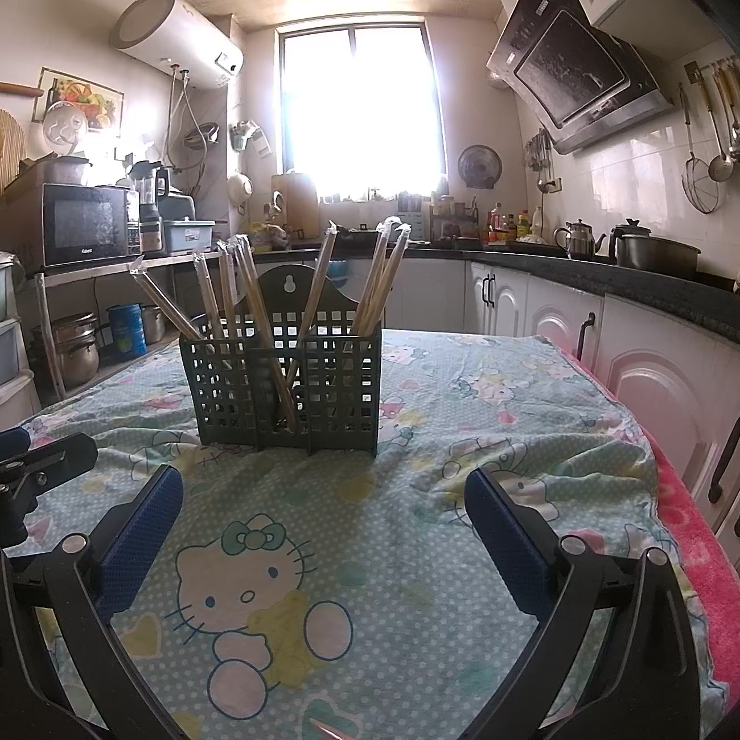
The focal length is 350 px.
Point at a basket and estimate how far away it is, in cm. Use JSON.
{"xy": [230, 378], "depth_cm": 30.2}
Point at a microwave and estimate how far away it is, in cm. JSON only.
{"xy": [56, 227], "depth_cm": 73.4}
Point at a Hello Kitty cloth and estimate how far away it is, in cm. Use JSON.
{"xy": [328, 587], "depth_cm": 17.3}
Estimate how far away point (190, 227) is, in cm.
150.8
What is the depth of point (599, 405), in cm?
33.9
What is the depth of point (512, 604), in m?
0.141
